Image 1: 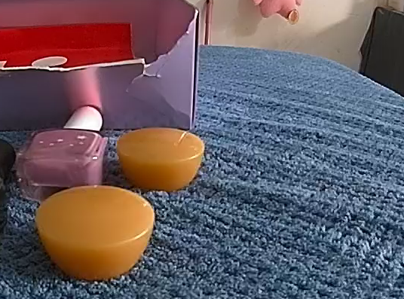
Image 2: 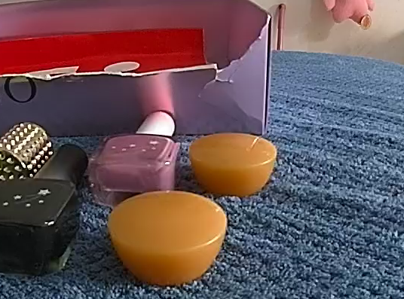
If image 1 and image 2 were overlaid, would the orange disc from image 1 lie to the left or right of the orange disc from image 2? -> Left
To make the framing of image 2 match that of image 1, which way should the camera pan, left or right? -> Right
